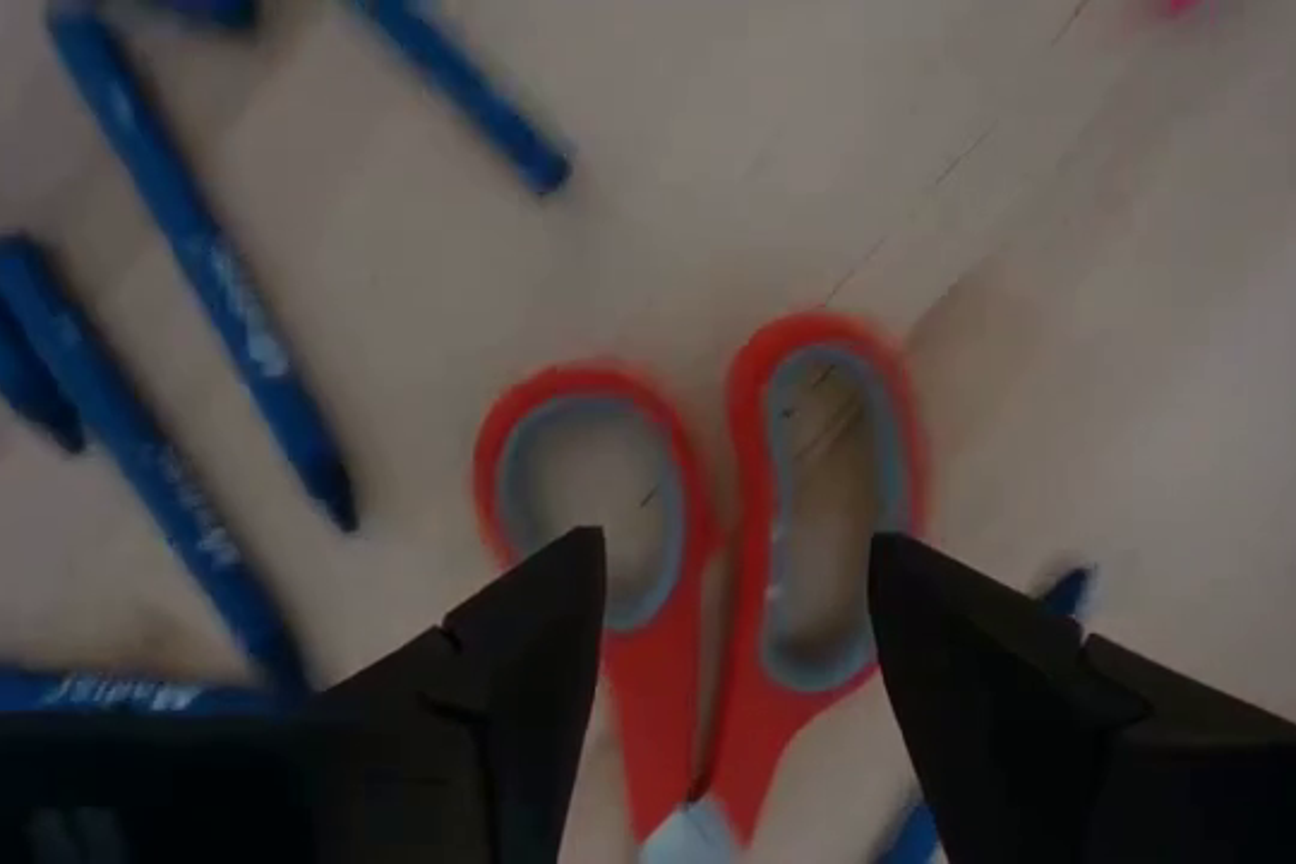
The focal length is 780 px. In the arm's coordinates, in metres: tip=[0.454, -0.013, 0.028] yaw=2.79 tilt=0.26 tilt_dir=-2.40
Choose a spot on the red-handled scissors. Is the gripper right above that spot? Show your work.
Red-handled scissors: at (697, 805)
Where the gripper would land: (712, 523)
Error right in the picture ≈ -0.002 m
Error up in the picture ≈ -0.058 m
Picture right, in the arm's axes = (cos(yaw), sin(yaw)) = (cos(2.79), sin(2.79)) = (-0.939, 0.344)
Picture up, in the arm's axes = (-sin(yaw), cos(yaw)) = (-0.344, -0.939)
Move = error right · picture right + error up · picture up = -0.002 · (-0.939, 0.344) + (-0.058) · (-0.344, -0.939) = (0.022, 0.054) m
New position = tip + move = (0.454, -0.013) + (0.022, 0.054) = (0.476, 0.041) m
Length of the move = √(0.022² + 0.054²) = 0.058 m
Lined up (within 0.02 m)? 0.058 ≥ 0.02, so no
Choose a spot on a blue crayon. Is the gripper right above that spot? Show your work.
Blue crayon: at (66, 344)
Where the gripper would land: (712, 523)
Error right in the picture ≈ -0.106 m
Error up in the picture ≈ 0.033 m
Picture right, in the arm's axes = (cos(yaw), sin(yaw)) = (cos(2.79), sin(2.79)) = (-0.939, 0.344)
Picture up, in the arm's axes = (-sin(yaw), cos(yaw)) = (-0.344, -0.939)
Move = error right · picture right + error up · picture up = -0.106 · (-0.939, 0.344) + 0.033 · (-0.344, -0.939) = (0.088, -0.067) m
New position = tip + move = (0.454, -0.013) + (0.088, -0.067) = (0.542, -0.080) m
Length of the move = √(0.088² + (-0.067)²) = 0.111 m
Lined up (within 0.02 m)? 0.111 ≥ 0.02, so no
